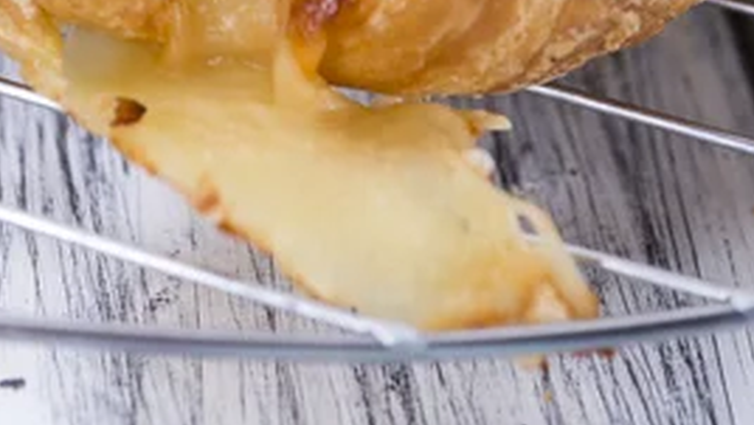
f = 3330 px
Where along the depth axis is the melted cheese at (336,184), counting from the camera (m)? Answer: Around 0.265 m
